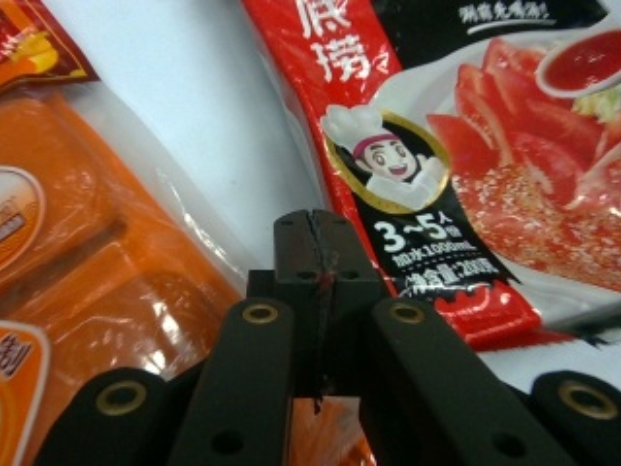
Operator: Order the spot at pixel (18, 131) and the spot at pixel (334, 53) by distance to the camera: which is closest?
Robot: spot at pixel (18, 131)
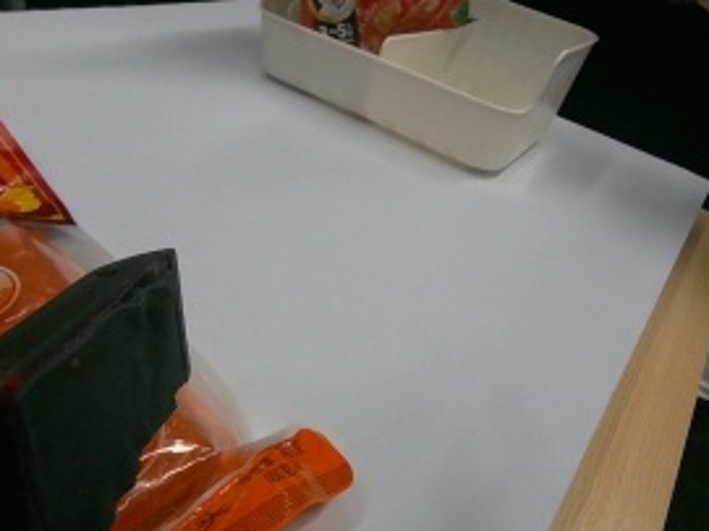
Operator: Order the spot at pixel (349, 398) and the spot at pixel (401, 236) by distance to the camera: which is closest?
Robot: spot at pixel (349, 398)
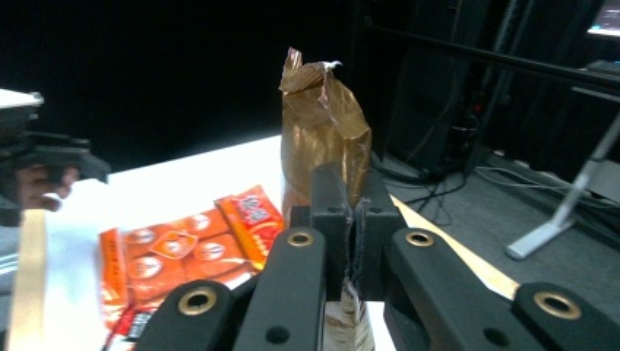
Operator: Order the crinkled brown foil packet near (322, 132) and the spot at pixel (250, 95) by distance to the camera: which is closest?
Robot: crinkled brown foil packet near (322, 132)
